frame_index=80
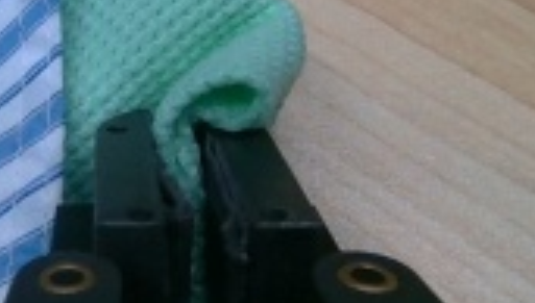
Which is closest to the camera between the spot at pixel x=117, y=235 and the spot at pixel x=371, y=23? spot at pixel x=117, y=235
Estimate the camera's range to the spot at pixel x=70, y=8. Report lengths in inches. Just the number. 4
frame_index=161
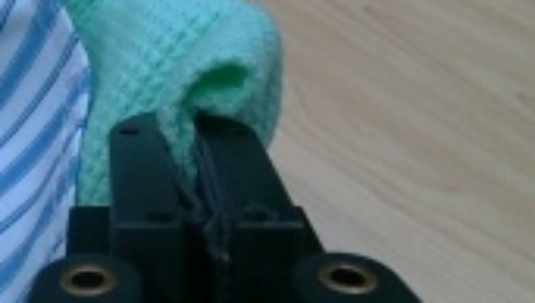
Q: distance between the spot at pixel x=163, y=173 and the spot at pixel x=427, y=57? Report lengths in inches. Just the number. 10
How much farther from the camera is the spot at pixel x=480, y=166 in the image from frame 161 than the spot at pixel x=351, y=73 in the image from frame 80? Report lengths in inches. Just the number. 6
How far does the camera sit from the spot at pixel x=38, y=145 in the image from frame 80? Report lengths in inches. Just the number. 4
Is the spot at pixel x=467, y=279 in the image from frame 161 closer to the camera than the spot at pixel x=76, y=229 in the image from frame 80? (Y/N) N
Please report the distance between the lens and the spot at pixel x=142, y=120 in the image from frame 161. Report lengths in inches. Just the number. 4
